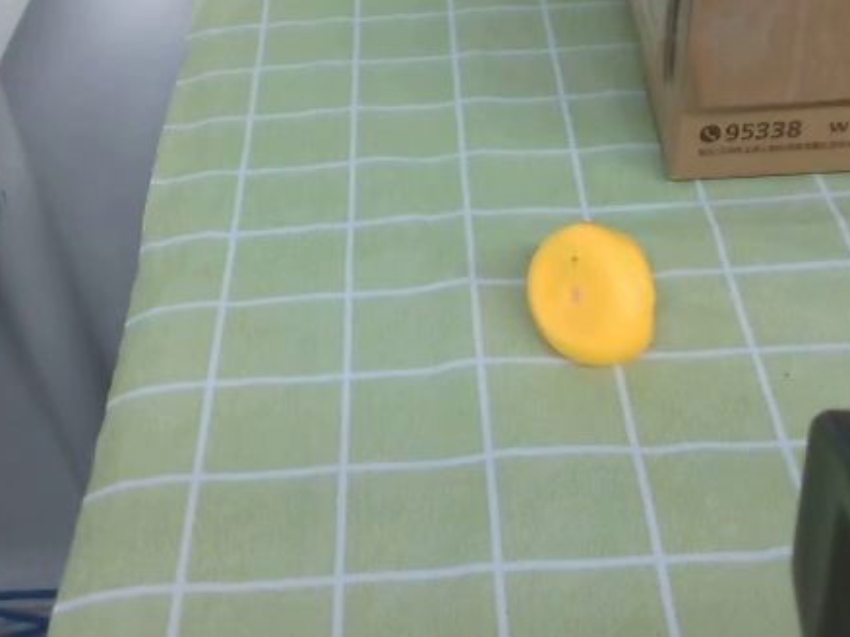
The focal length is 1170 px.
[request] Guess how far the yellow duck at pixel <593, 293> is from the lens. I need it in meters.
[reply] 0.417 m
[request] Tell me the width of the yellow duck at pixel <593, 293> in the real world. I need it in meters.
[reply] 0.048 m
